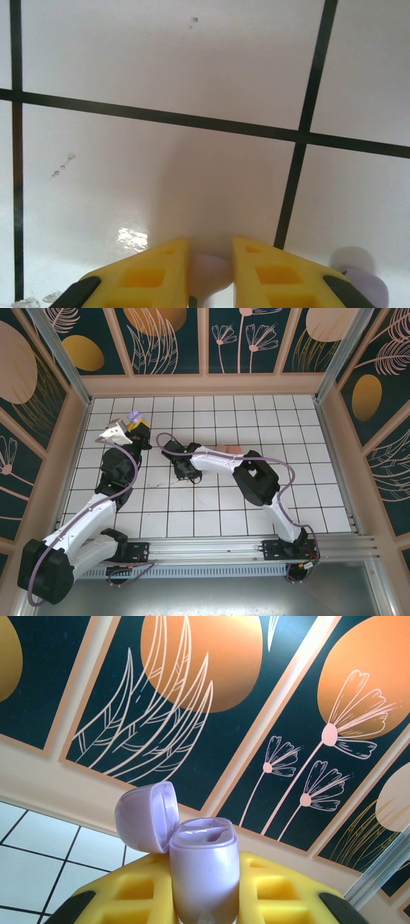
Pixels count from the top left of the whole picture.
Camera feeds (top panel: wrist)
distance camera to point <218, 228> ... 9.3 cm
depth reading for the pale lilac-pink earbud @ <210, 272> ... 9.2 cm
depth at point <205, 277> ... 9.2 cm
point <133, 229> camera depth ... 9.5 cm
